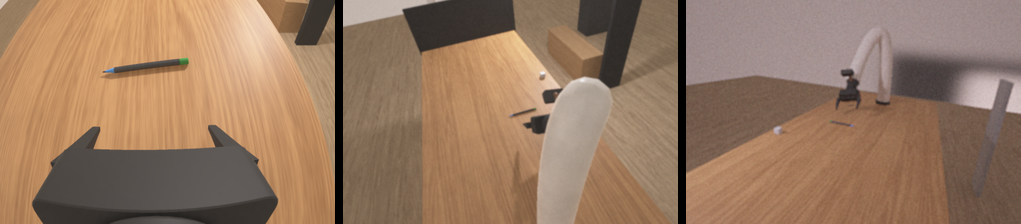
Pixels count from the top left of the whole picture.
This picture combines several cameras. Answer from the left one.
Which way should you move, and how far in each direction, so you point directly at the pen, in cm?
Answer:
left 0.6, then up 3.5
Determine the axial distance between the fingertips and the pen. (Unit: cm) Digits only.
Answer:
9.9
